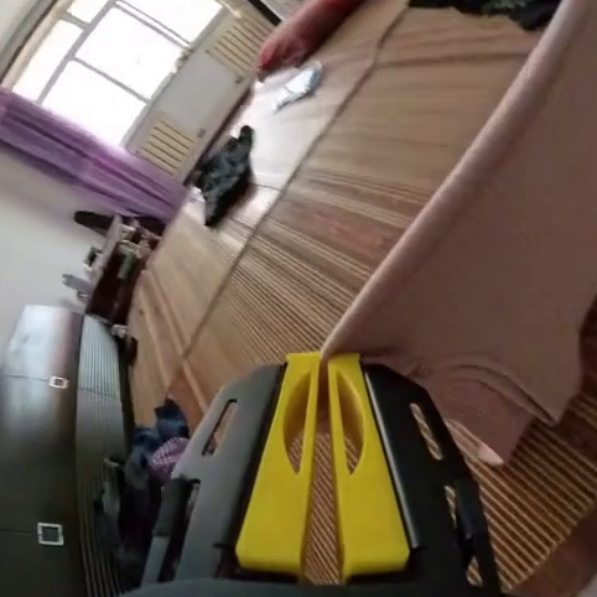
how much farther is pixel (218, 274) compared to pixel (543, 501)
With pixel (543, 501) set to zero depth, pixel (218, 274) sits at 3.1 feet.

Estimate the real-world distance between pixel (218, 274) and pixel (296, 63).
Taking depth into account, pixel (218, 274) and pixel (296, 63) are 3.7 feet apart.

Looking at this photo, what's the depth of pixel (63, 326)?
The z-distance from the camera to pixel (63, 326) is 6.1 feet.

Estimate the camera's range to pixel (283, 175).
The picture puts pixel (283, 175) at a depth of 4.1 feet.

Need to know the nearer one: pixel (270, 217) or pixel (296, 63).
For pixel (270, 217) versus pixel (296, 63), closer to the camera is pixel (270, 217).

